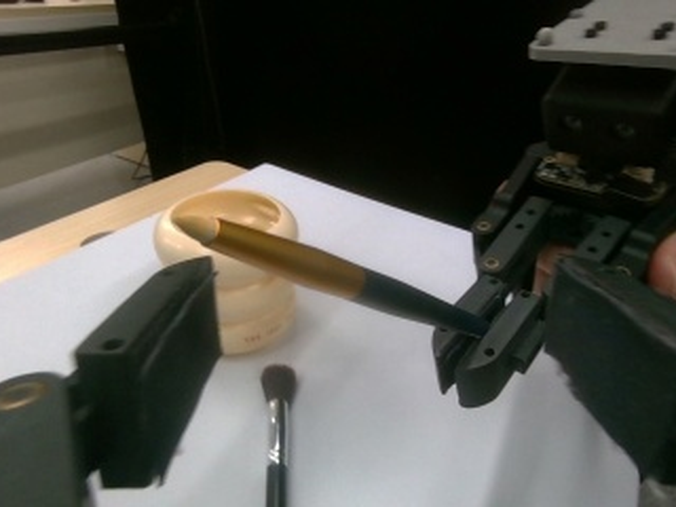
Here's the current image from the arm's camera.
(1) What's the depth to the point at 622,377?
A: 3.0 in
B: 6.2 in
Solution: A
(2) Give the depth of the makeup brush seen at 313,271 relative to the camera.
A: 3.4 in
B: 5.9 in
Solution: A
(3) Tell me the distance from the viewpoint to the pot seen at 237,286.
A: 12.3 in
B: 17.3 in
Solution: A
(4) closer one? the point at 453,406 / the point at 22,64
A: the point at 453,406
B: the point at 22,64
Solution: A
